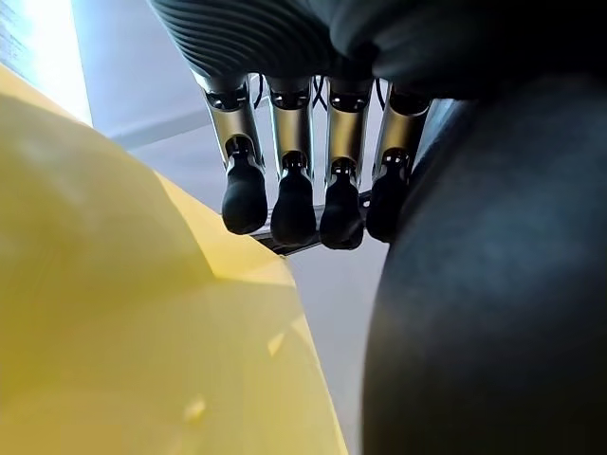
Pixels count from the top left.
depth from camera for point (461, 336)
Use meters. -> 0.053 meters
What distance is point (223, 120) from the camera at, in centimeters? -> 10.8 centimeters
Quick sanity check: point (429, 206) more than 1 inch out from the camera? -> Yes
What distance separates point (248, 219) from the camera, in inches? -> 4.4 inches
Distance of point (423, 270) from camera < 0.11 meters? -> Yes
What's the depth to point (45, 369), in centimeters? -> 9.3 centimeters
